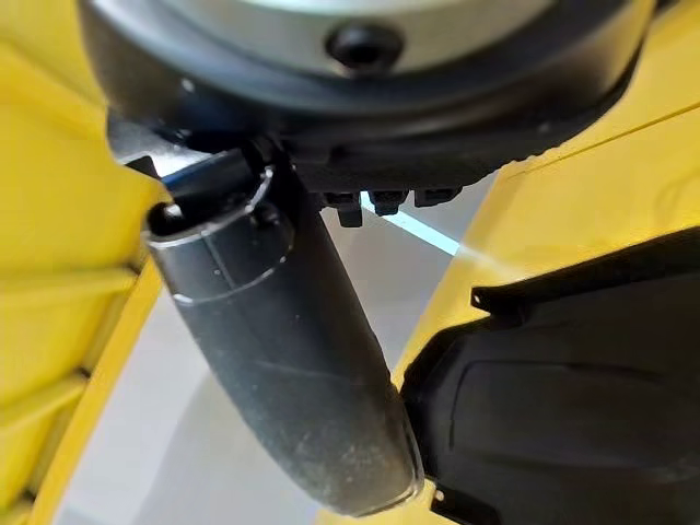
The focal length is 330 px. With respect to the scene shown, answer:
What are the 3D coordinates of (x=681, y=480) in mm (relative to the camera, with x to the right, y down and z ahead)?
(122, 76, 116)

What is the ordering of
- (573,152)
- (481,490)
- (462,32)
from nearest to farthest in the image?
1. (462,32)
2. (481,490)
3. (573,152)

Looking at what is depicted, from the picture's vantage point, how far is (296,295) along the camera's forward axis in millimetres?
61

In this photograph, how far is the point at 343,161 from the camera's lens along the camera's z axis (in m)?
0.064

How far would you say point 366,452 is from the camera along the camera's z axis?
0.261 ft

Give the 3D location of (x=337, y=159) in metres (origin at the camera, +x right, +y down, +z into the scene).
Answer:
(-0.002, -0.022, 0.063)

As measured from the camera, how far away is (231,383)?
0.224ft

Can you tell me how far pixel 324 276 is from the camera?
65 millimetres

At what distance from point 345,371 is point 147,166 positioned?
0.178 feet

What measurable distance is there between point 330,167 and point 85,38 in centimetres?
4.3

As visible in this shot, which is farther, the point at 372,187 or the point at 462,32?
the point at 372,187

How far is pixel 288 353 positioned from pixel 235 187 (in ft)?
0.107

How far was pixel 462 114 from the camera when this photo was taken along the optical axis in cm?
5.1

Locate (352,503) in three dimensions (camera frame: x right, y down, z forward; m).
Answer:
(0.001, 0.061, 0.087)

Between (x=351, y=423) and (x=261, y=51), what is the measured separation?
72 mm

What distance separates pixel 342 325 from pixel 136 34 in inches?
2.26

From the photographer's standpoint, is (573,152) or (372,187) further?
(573,152)

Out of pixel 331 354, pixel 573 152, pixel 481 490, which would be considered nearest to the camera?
pixel 331 354

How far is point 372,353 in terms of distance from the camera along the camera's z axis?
0.252 feet

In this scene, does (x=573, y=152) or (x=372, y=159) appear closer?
(x=372, y=159)

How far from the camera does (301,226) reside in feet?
0.199

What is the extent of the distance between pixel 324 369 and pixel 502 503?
0.572 feet

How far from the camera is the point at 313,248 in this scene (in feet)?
0.207
